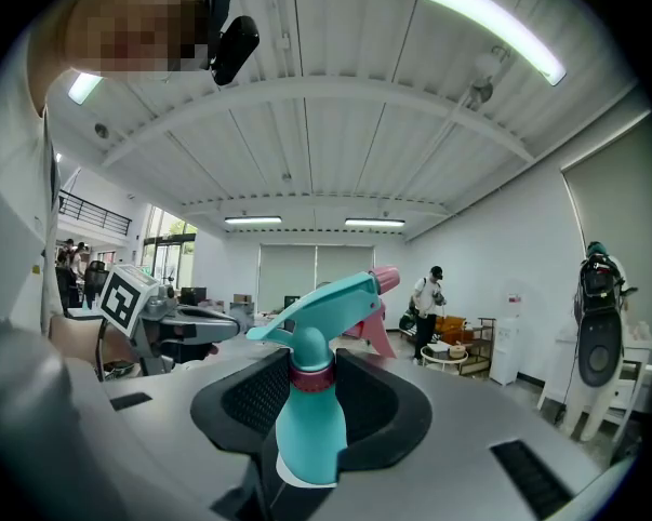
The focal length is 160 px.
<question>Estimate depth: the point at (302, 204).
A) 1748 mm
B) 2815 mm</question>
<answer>B</answer>
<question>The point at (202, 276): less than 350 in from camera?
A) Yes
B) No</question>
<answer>A</answer>
